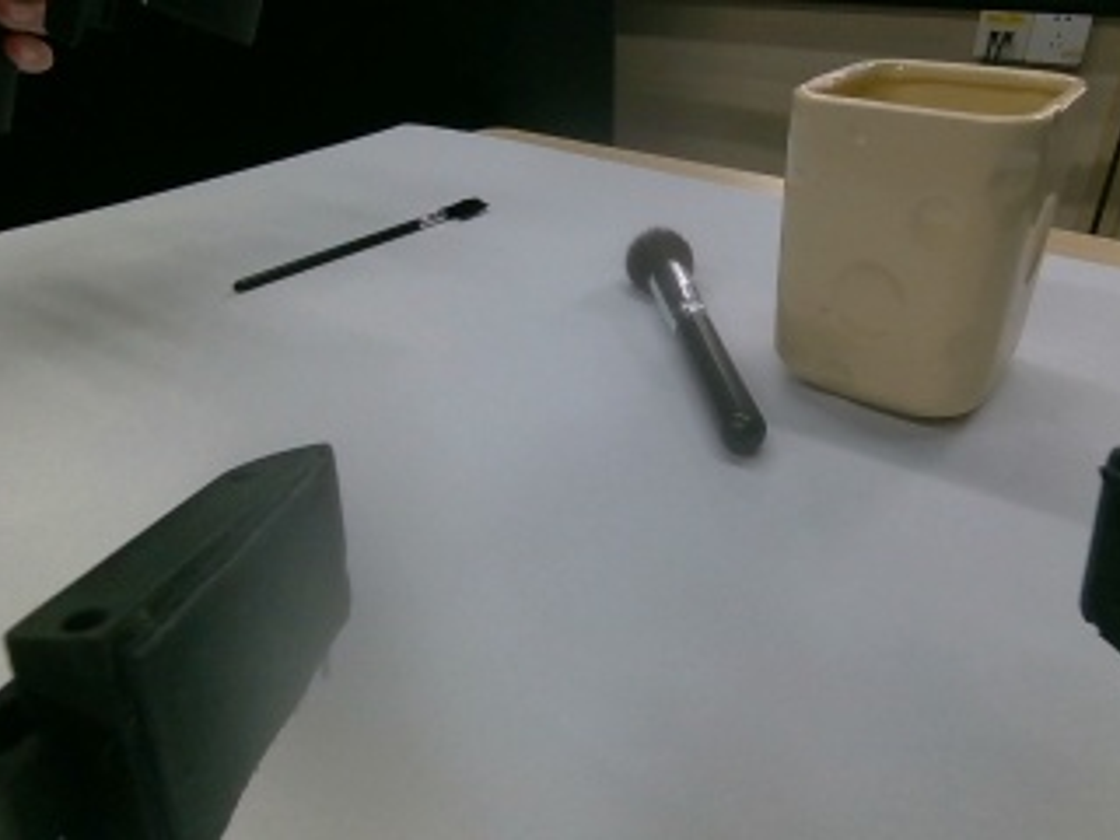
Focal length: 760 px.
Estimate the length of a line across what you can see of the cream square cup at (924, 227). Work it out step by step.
Physical span ≈ 13.4 cm
Edges: (906, 414), (941, 63)
Span in pixels = √((941 - 906)² + (414 - 63)²) = 353 px
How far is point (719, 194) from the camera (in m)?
0.502
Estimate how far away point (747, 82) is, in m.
1.607
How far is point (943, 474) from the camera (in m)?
0.254
